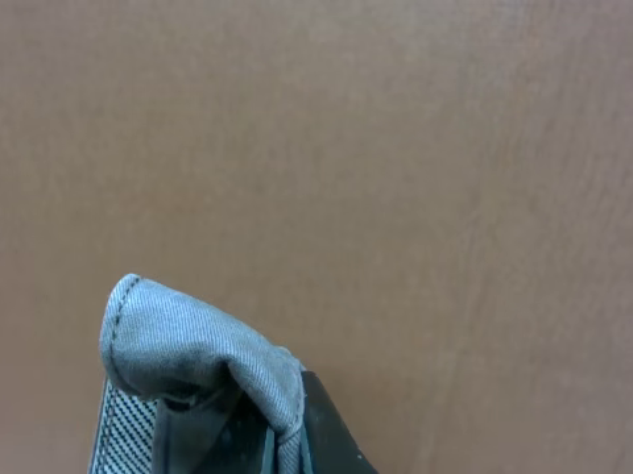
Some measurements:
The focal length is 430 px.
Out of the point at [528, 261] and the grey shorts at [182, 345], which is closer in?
grey shorts at [182, 345]

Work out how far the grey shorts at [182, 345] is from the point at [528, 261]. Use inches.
9.2

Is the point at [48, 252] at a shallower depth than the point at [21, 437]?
yes

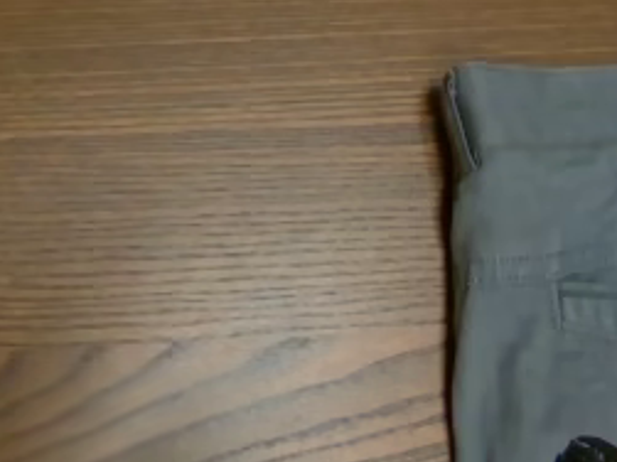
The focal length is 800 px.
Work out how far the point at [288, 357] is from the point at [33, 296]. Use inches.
4.2

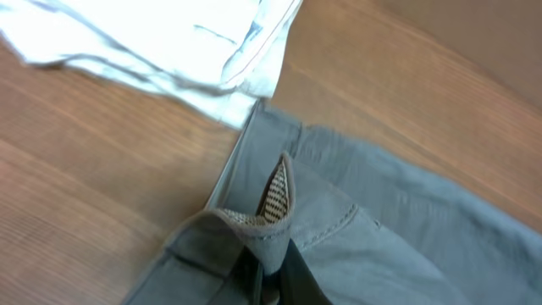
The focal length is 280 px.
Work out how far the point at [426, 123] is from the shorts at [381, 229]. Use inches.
5.9

